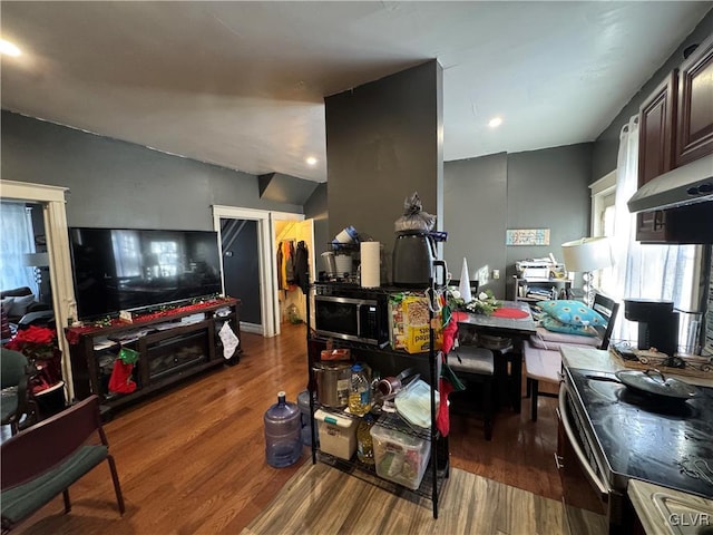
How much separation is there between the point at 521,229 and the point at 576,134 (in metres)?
1.17

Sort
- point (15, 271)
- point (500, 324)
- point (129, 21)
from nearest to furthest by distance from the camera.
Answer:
1. point (129, 21)
2. point (500, 324)
3. point (15, 271)

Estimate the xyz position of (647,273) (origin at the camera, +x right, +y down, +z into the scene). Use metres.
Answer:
(2.04, 0.04, 1.98)

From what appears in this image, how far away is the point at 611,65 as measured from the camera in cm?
180

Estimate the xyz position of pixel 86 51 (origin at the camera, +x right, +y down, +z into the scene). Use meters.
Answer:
(-1.41, -1.13, 1.48)

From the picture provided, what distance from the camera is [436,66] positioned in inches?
64.3

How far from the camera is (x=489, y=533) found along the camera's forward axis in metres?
1.38

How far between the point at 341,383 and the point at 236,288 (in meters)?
3.86

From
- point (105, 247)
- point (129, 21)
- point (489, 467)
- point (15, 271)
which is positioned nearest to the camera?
point (129, 21)

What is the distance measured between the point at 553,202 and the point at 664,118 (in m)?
2.47

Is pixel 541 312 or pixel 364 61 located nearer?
pixel 364 61

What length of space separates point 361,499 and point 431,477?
43cm

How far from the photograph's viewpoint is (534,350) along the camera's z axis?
7.70 ft

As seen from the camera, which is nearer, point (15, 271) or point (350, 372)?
point (350, 372)

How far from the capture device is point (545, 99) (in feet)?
7.30

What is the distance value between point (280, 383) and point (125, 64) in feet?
9.14

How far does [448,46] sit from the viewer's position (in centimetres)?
151

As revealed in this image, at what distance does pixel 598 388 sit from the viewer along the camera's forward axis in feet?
4.03

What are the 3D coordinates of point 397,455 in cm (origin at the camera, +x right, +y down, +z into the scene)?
(23, 105, 158)

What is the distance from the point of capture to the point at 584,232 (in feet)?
11.4

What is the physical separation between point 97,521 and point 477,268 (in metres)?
4.11

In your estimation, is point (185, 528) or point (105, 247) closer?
point (185, 528)

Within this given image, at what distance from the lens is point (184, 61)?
1592 millimetres
